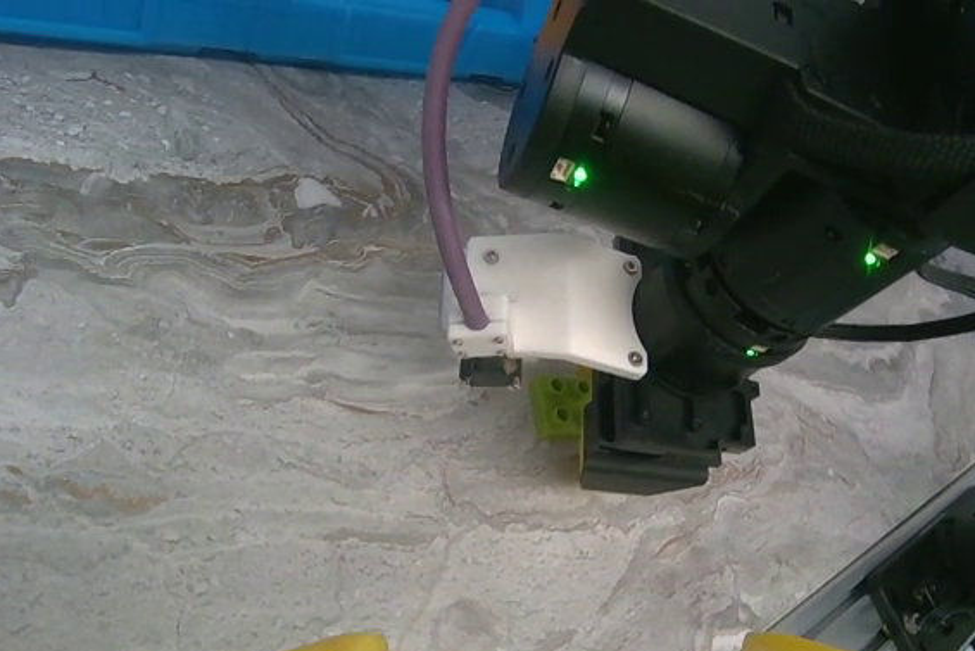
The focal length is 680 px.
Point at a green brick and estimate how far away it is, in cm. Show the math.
Position in the image: (559, 398)
Opposite edges: (560, 375), (560, 437)
Span in pixels = 437 - 375 = 62 px
Physical span ≈ 3.2 cm
Distance = focal length · physical span / span in pixels = 680 · 3.2 / 62 = 35.1 cm
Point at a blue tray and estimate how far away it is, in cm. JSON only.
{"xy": [361, 35], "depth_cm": 32.8}
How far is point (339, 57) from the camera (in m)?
0.335
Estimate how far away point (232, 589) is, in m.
0.243
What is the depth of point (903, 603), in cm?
41.9
